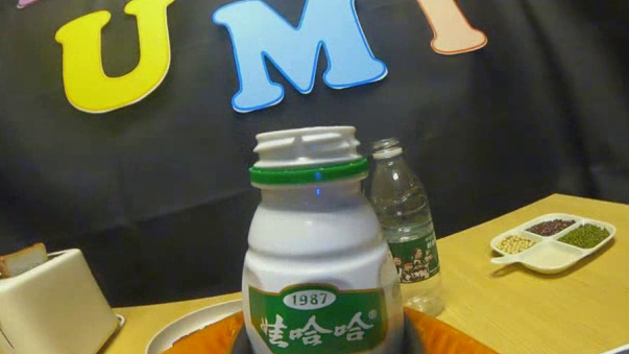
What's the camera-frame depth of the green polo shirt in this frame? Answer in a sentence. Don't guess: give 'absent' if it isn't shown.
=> absent
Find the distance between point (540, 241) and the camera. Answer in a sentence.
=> Its depth is about 36.9 centimetres.
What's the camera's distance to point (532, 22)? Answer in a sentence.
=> Its depth is about 69.7 centimetres.
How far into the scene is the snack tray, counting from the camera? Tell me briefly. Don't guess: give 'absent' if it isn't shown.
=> About 34.6 centimetres from the camera.
